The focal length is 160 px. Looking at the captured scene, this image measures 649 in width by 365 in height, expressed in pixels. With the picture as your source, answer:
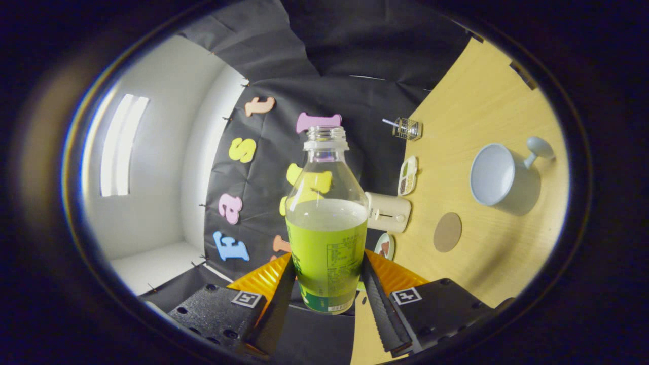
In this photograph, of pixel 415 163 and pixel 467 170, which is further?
pixel 415 163

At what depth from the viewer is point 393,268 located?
0.097m

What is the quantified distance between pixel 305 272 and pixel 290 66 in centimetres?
123.5

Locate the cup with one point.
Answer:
(494,174)

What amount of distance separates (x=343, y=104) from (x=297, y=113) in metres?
0.290

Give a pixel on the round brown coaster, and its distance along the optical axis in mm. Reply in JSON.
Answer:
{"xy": [447, 232], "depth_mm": 299}

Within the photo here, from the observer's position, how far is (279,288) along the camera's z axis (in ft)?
0.265

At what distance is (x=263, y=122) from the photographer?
0.960 m

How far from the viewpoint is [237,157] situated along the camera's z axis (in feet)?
3.250

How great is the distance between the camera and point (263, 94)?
975 millimetres

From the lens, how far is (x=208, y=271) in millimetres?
915

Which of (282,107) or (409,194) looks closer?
(409,194)

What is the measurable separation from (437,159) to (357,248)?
52.4 centimetres

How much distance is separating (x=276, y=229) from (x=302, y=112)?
83.9 cm

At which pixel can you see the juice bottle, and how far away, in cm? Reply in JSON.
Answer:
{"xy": [326, 222], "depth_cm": 9.4}

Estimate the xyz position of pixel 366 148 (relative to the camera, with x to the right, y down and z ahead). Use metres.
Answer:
(0.203, -0.232, 0.843)

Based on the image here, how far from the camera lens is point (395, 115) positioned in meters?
0.811

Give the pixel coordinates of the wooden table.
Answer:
(487,92)

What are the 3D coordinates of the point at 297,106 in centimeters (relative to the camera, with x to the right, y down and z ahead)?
(-19.9, -58.4, 91.5)

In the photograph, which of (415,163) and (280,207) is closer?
(415,163)

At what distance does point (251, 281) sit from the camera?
0.266ft
